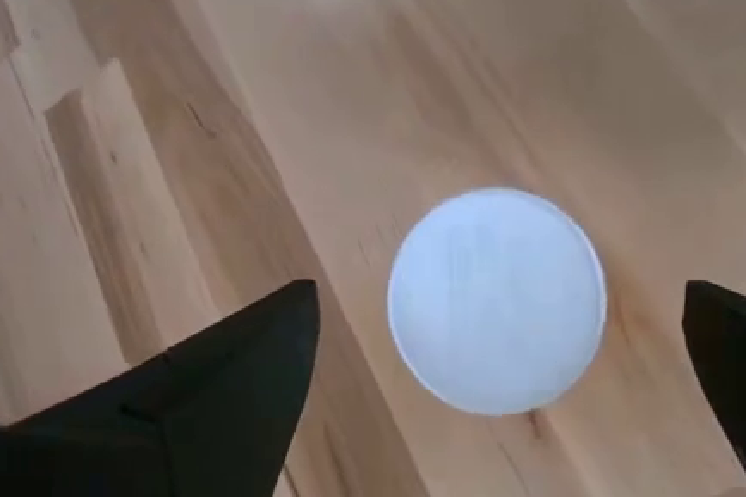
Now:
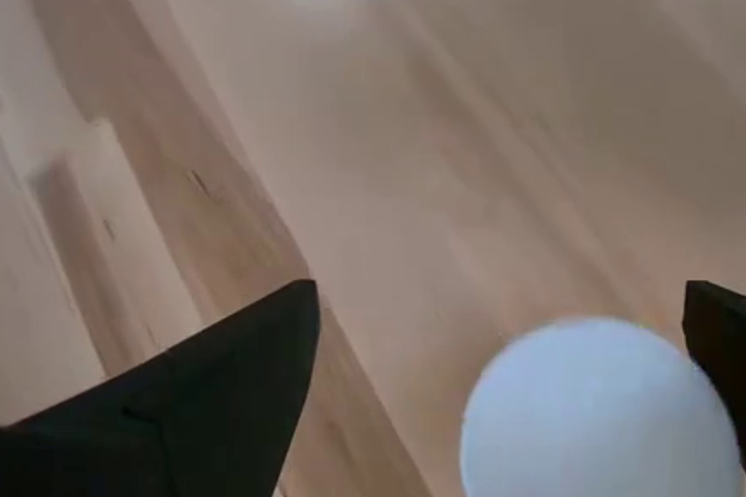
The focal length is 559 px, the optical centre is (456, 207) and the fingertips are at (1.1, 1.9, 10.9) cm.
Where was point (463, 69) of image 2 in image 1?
[436, 27]
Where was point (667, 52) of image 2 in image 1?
[608, 16]
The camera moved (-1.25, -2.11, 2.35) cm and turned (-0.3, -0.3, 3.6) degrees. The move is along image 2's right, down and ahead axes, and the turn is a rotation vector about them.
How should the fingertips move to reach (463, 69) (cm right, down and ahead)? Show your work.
In image 1: (436, 27)
Lens distortion: small
Without the rotation = (436, 27) rotated by (0.3, 0.3, -3.6) degrees = (428, 25)
Shift in y = 25 − 69 = -44 px
Pixels from centre = 25 − 207 = -182 px
Depth = (focal length × move down − pixels from centre × move ahead) / shift = (559 × (-2.11) − (-182) × 2.35) / (-44) = (-1179.49 − (-427.7)) / (-44) = -751.79 / (-44) = 17.1 cm
Right of the camera = (x − centre x) × depth / focal length = (463 − 456) × 17.1 / 559 = 0.2 cm
Down from the camera = (y − centre y) × depth / focal length = (69 − 207) × 17.1 / 559 = -4.2 cm
From the fingertips = (right, down, depth) − fingertips = (0.2, -4.2, 17.1) − (1.1, 1.9, 10.9) = (-0.9, -6.1, 6.2) cm
Is that point where the fingertips would close? no
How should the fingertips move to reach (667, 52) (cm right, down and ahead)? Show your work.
In image 1: (608, 16)
Lens distortion: small
Without the rotation = (608, 16) rotated by (0.3, 0.3, -3.6) degrees = (599, 3)
Shift in x = 599 − 667 = -68 px
Pixels from centre = 599 − 456 = 143 px
Depth = (focal length × move right − pixels from centre × move ahead) / shift = (559 × (-1.25) − 143 × 2.35) / (-68) = (-698.75 − 336.05) / (-68) = -1034.8 / (-68) = 15.2 cm
Right of the camera = (x − centre x) × depth / focal length = (667 − 456) × 15.2 / 559 = 5.7 cm
Down from the camera = (y − centre y) × depth / focal length = (52 − 207) × 15.2 / 559 = -4.2 cm
From the fingertips = (right, down, depth) − fingertips = (5.7, -4.2, 15.2) − (1.1, 1.9, 10.9) = (4.6, -6.1, 4.3) cm
Is that point where the fingertips would close? no
